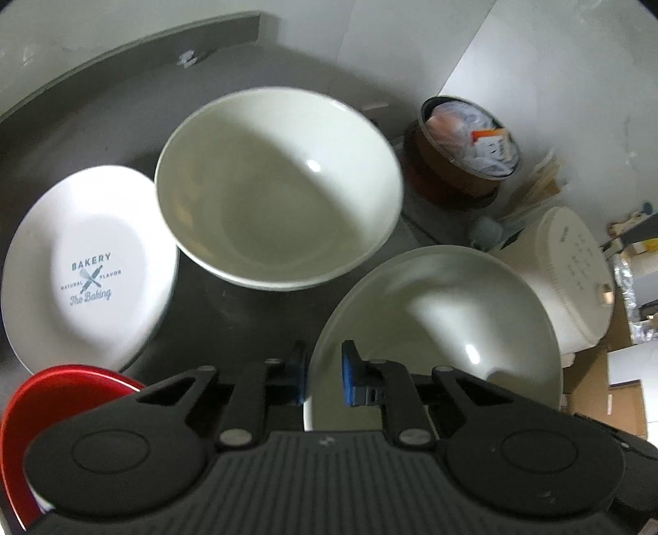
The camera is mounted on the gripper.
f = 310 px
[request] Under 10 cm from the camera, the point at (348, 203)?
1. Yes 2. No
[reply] 2
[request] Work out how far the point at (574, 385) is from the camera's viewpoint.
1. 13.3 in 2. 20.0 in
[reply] 2
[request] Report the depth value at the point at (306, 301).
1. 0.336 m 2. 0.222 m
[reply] 2
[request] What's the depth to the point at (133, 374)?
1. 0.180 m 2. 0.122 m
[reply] 1
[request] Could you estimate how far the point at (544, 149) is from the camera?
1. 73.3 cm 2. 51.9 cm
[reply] 2
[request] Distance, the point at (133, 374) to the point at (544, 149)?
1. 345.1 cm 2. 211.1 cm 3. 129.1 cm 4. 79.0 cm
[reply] 4
